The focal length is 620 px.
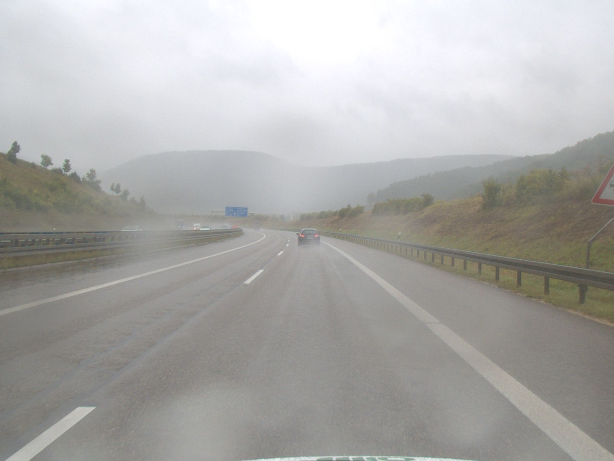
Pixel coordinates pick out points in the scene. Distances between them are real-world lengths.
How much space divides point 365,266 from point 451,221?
2876 centimetres

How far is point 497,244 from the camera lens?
3297cm

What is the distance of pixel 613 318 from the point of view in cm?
1072

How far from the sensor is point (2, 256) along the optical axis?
20853 millimetres

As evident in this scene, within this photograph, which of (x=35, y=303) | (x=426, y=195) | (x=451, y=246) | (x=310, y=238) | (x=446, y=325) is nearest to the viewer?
(x=446, y=325)

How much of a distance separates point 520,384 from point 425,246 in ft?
136

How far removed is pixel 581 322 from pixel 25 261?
1911cm

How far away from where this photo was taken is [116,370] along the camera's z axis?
677 cm

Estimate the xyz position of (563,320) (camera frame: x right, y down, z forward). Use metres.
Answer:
(4.46, 1.49, 10.61)

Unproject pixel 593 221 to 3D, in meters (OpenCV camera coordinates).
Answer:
(5.26, -0.16, 11.16)

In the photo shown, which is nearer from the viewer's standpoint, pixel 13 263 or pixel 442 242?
pixel 13 263

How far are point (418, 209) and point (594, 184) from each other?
65.7 meters

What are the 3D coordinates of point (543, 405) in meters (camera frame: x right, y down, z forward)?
(2.09, 1.47, 5.40)

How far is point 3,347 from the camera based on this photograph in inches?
321

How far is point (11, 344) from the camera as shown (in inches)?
326

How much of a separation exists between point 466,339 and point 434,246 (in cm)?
3672

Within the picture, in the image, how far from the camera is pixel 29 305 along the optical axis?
12.5 meters

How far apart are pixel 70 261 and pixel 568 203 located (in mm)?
20817

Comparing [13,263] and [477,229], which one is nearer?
[13,263]

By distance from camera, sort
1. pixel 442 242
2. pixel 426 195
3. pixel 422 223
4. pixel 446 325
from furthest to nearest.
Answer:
pixel 426 195 → pixel 422 223 → pixel 442 242 → pixel 446 325

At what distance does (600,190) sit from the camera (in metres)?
12.5

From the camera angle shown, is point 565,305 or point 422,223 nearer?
point 565,305

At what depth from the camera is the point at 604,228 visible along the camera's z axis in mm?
11444
